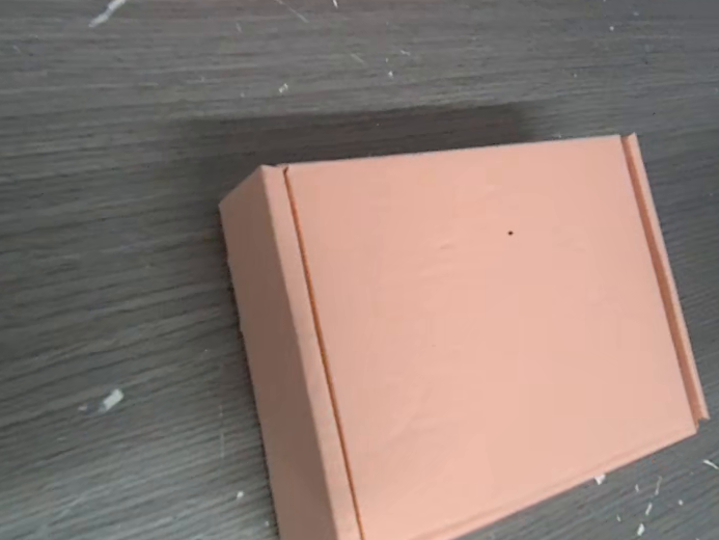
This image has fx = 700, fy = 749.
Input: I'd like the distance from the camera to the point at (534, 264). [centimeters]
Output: 23.1
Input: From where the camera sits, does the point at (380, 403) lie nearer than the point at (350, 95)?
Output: yes
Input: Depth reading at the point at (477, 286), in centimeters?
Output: 21.7
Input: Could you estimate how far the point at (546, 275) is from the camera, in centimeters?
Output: 23.2
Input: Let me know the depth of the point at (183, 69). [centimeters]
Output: 22.2
